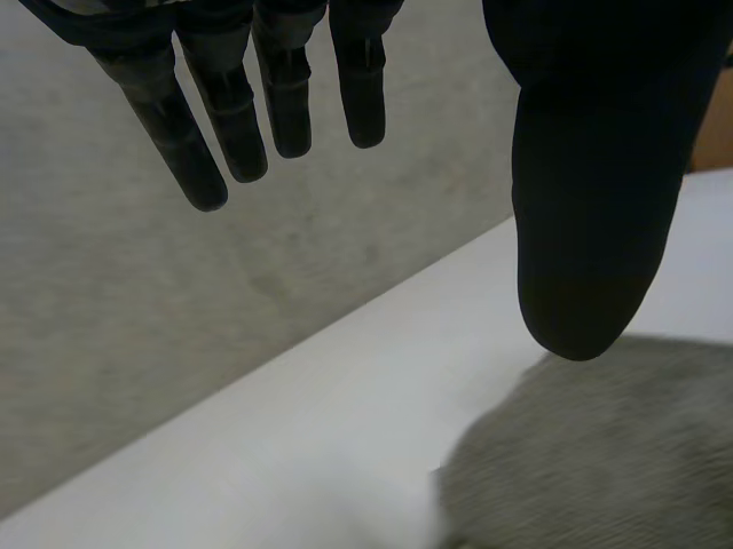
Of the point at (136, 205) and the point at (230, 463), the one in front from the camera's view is the point at (230, 463).
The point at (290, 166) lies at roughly 68.7cm from the camera.
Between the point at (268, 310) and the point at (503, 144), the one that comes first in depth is the point at (268, 310).
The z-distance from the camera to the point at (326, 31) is 71.1cm.
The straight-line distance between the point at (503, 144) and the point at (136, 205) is 67.4cm.
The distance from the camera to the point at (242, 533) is 32.9cm.
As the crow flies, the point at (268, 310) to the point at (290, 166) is 22.3cm.
